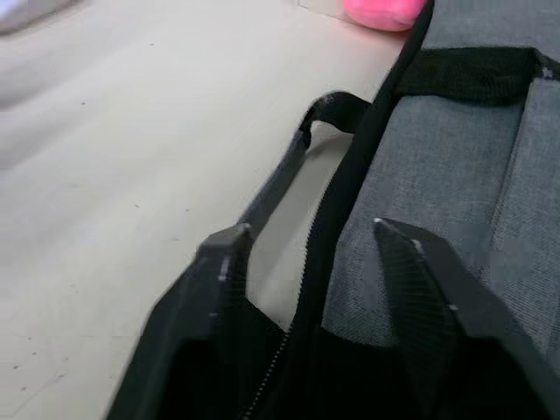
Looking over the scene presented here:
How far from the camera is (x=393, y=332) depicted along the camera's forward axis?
0.276ft

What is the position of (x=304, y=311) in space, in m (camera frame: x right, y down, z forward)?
(0.007, 0.030, 0.099)

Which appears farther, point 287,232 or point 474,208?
point 287,232

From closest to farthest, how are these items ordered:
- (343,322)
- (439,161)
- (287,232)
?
(343,322)
(439,161)
(287,232)

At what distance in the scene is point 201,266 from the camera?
7.1 cm

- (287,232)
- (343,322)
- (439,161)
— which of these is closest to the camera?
(343,322)

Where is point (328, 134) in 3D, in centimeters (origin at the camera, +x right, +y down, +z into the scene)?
(2.7, -4.2, 19.8)

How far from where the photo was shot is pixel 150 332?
62mm

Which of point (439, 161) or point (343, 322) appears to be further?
point (439, 161)

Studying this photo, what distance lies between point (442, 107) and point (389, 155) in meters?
0.037

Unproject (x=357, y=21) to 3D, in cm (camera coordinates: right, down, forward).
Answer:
(5.9, -14.4, 26.6)

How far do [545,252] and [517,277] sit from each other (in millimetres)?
13

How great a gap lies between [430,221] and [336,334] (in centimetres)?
4.8

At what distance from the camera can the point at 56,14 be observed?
13.81 inches

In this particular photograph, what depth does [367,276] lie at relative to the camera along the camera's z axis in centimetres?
10.1

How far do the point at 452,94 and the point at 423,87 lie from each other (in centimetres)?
1.4

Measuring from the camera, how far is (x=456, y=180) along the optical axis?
0.118 meters

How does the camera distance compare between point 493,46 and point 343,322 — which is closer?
point 343,322

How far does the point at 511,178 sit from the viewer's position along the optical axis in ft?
0.372

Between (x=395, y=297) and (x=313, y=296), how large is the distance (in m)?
0.027

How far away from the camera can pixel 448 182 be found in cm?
11.8

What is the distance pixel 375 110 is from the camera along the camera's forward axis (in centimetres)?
15.3

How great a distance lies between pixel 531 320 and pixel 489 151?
0.063 m
